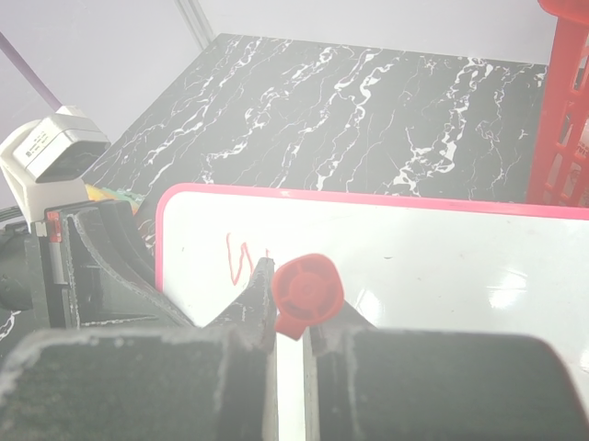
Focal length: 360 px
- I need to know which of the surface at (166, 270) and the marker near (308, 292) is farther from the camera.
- the surface at (166, 270)
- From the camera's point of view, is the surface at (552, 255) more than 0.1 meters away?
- yes
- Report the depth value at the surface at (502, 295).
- around 0.185 meters
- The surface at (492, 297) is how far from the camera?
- around 0.187 meters
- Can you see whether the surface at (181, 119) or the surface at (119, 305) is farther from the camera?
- the surface at (181, 119)
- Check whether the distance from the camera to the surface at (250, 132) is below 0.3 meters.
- no
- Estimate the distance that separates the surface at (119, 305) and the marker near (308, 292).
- around 0.211 meters
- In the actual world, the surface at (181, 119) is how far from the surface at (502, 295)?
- around 0.567 meters
